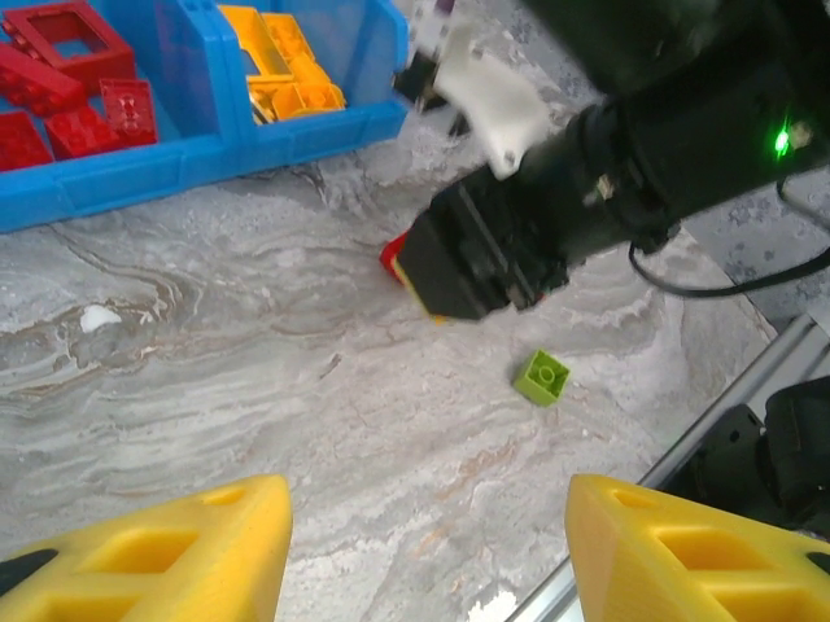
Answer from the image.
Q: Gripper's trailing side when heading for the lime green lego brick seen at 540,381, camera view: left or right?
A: left
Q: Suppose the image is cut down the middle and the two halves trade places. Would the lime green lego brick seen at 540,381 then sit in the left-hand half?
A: yes
